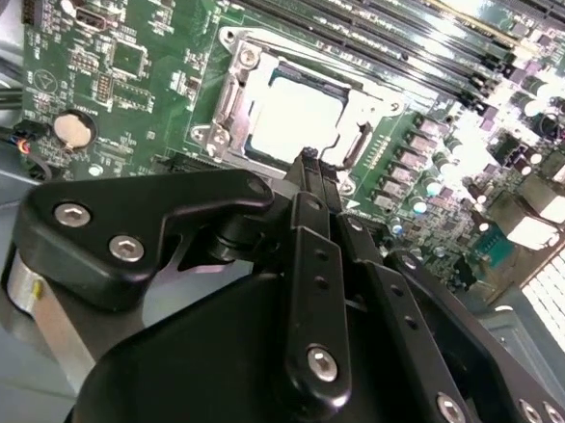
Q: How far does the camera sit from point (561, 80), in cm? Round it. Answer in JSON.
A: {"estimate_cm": 20}
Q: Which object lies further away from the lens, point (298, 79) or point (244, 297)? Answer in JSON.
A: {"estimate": "point (298, 79)"}
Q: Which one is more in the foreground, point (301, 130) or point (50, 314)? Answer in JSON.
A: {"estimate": "point (50, 314)"}
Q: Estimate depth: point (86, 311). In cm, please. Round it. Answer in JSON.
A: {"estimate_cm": 7}
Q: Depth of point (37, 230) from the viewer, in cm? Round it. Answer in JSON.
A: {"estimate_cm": 7}
